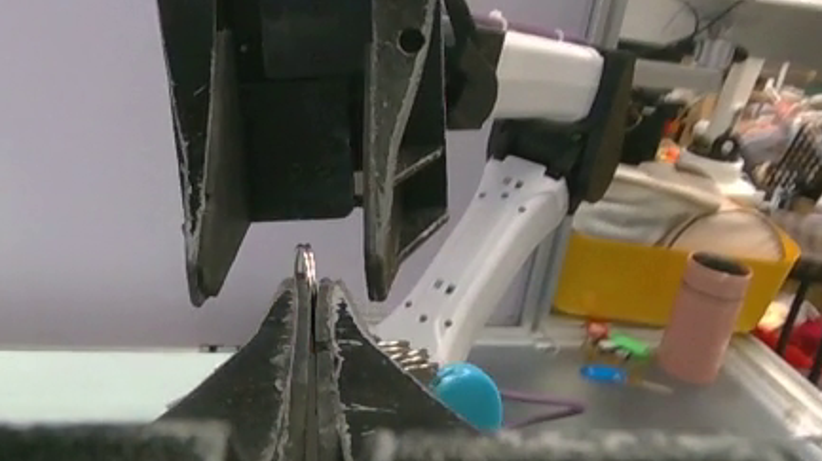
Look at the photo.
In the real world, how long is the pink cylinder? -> 14.3 centimeters.
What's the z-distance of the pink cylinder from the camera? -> 78.3 centimeters.
